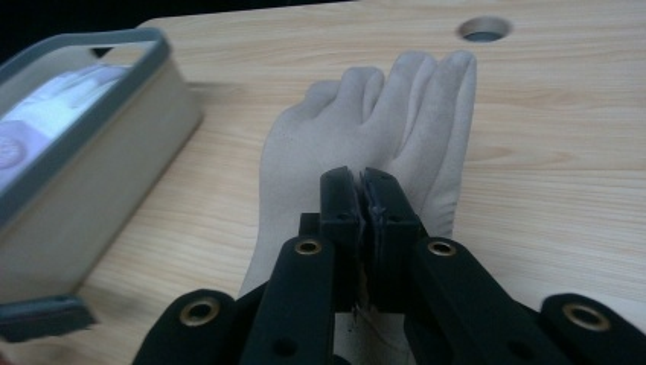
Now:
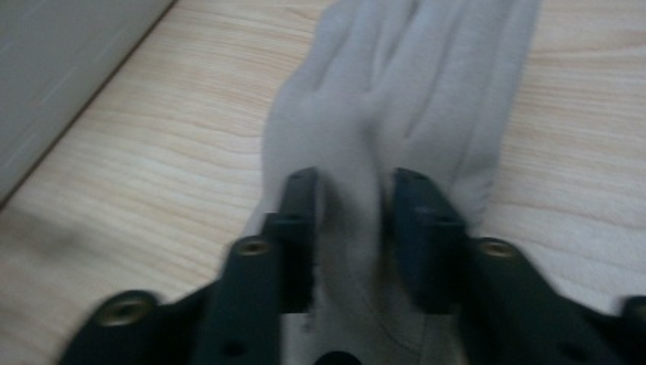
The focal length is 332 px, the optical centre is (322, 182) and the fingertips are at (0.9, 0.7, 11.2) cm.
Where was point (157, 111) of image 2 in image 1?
[189, 209]
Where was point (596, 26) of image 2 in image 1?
[476, 144]
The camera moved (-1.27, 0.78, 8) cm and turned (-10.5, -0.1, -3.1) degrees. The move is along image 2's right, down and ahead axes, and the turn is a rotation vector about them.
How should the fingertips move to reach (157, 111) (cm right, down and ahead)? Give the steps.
Match in image 1: (189, 209)
Lens distortion: small
With the camera's turn undone = (189, 209) rotated by (10.5, 0.1, 3.1) degrees = (190, 141)
Disparity in x = 190 - 157 = 33 px
Pixels from centre = 190 - 322 = -132 px
Depth = (focal length · move right - pixels from centre · move ahead) / disparity = (332 · (-1.27) - (-132) · 8) / 33 = (-421.64 - (-1056)) / 33 = 634.36 / 33 = 19.2 cm
Right of the camera = (x - centre x) · depth / focal length = (157 - 322) · 19.2 / 332 = -9.5 cm
Down from the camera = (y - centre y) · depth / focal length = (111 - 182) · 19.2 / 332 = -4.1 cm
Offset = (right, down, depth) - fingertips = (-9.5, -4.1, 19.2) - (0.9, 0.7, 11.2) = (-10.4, -4.8, 8.0) cm
Between the fingers? no
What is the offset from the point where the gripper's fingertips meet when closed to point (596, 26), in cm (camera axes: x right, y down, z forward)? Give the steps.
Match in image 1: (476, 144)
Lens distortion: small
With the camera's turn undone = (476, 144) rotated by (10.5, 0.1, 3.1) degrees = (486, 89)
Disparity in x = 486 - 596 = -110 px
Pixels from centre = 486 - 322 = 164 px
Depth = (focal length · move right - pixels from centre · move ahead) / disparity = (332 · (-1.27) - 164 · 8) / (-110) = (-421.64 - 1312) / (-110) = -1733.64 / (-110) = 15.8 cm
Right of the camera = (x - centre x) · depth / focal length = (596 - 322) · 15.8 / 332 = 13.0 cm
Down from the camera = (y - centre y) · depth / focal length = (26 - 182) · 15.8 / 332 = -7.4 cm
Offset = (right, down, depth) - fingertips = (13.0, -7.4, 15.8) - (0.9, 0.7, 11.2) = (12.1, -8.1, 4.6) cm
Between the fingers? no
